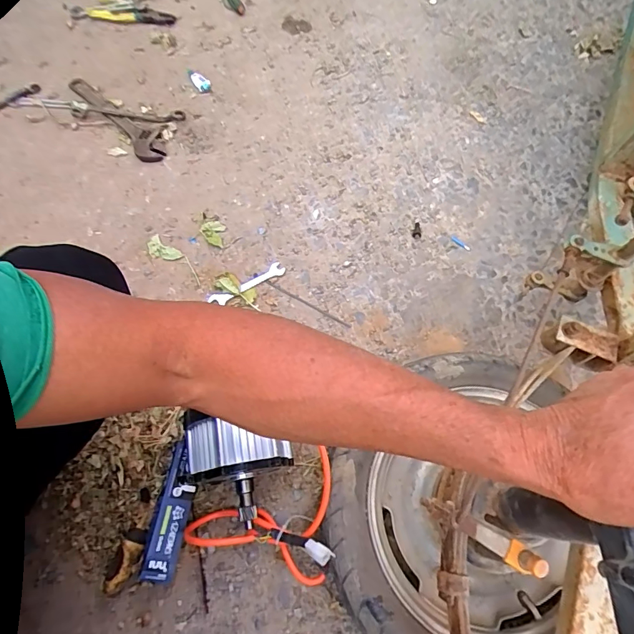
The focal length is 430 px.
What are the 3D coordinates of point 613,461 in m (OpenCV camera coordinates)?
(0.149, 0.073, 0.219)

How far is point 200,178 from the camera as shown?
2.864 ft

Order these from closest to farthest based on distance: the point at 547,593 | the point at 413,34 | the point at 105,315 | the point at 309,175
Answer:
1. the point at 105,315
2. the point at 547,593
3. the point at 309,175
4. the point at 413,34

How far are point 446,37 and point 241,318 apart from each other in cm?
107.3

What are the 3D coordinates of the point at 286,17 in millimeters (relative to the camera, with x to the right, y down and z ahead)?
(-74, -728, 1057)

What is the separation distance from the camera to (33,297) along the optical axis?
0.250 metres

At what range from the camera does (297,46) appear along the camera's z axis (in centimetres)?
104.8

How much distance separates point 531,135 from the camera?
3.123 feet

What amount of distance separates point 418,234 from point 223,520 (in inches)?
23.50

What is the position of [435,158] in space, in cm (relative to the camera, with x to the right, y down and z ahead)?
(25.0, -33.2, 91.4)

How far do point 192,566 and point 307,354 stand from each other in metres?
0.470

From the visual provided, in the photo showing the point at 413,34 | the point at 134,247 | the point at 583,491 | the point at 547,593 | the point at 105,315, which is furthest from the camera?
the point at 413,34

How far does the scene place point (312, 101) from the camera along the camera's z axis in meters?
0.968

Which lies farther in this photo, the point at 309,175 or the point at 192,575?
the point at 309,175

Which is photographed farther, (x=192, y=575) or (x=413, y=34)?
(x=413, y=34)

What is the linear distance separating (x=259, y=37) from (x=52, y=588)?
3.791 ft

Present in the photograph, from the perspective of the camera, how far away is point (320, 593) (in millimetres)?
591

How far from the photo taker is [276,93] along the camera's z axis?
38.40 inches

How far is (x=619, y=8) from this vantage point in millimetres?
1157

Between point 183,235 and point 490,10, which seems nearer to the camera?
point 183,235

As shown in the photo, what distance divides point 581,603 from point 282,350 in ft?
1.480

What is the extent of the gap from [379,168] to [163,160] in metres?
0.436

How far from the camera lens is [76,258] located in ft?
1.220
